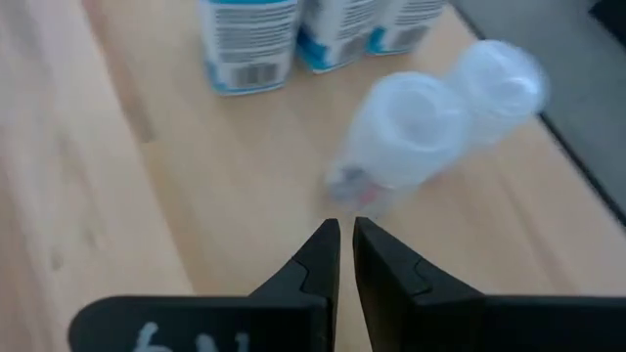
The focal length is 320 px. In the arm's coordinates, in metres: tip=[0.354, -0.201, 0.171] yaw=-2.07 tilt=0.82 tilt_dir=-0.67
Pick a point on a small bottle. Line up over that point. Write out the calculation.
Small bottle: pixel (496, 77)
Spot straight below the gripper: (328, 249)
Gap right in the image ≈ 0.046 m
Gap up in the image ≈ 0.047 m
Image right, in the arm's axes = (cos(yaw), sin(yaw)) = (cos(-2.07), sin(-2.07)) = (-0.479, -0.878)
Image up, in the arm's axes = (-sin(yaw), cos(yaw)) = (0.878, -0.479)
Move = gap right × image right + gap up × image up = 0.046 × (-0.479, -0.878) + 0.047 × (0.878, -0.479) = (0.019, -0.063) m
New position = tip + move = (0.354, -0.201) + (0.019, -0.063) = (0.373, -0.264) m
Length of the move = √(0.019² + (-0.063)²) = 0.066 m
Lined up already (within 0.02 m)? 0.066 ≥ 0.02, so no
